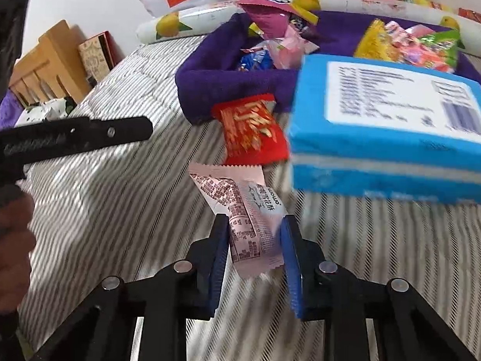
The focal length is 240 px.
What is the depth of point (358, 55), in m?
0.218
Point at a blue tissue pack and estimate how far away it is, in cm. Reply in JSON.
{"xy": [398, 124], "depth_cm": 10.9}
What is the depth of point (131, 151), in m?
0.215
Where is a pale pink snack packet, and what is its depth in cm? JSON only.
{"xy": [239, 203], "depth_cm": 12.1}
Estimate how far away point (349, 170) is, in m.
0.129
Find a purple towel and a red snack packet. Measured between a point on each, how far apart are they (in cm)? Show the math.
Purple towel: at (212, 78), depth: about 20.4 cm
Red snack packet: at (251, 133), depth: about 17.3 cm
Difference in the image plane: about 6.5 cm
Depth difference = 20.4 - 17.3 = 3.1 cm
Distance = sqrt(difference in the image plane^2 + depth difference^2) = sqrt(6.5^2 + 3.1^2) = 7.2 cm
